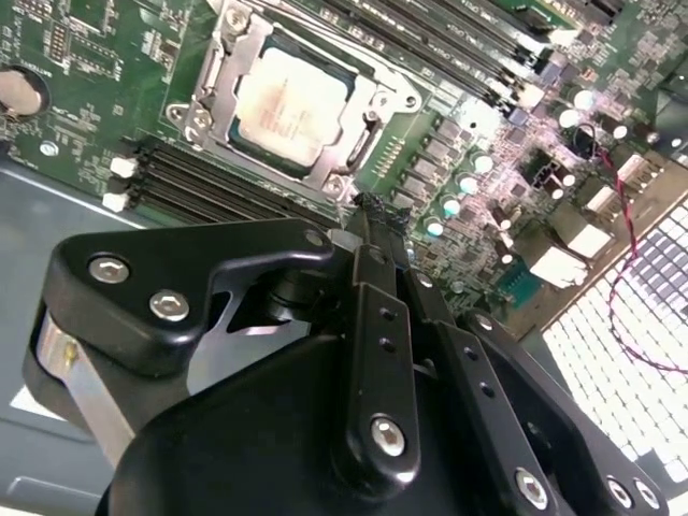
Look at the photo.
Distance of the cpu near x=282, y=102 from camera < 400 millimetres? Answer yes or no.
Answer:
Yes.
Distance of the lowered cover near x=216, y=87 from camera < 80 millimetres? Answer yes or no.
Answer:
No.
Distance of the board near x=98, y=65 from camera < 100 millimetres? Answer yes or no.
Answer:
No.
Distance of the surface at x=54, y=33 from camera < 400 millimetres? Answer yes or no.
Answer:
Yes.
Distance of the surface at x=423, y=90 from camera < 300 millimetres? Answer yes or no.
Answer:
Yes.
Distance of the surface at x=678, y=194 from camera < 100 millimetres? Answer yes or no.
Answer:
No.
